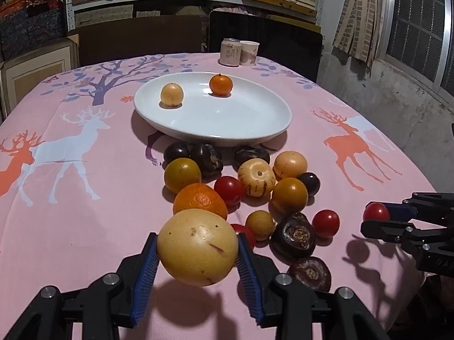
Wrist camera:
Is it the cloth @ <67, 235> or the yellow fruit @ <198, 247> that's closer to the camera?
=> The closer one is the yellow fruit.
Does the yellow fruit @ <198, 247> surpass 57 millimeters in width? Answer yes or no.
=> no
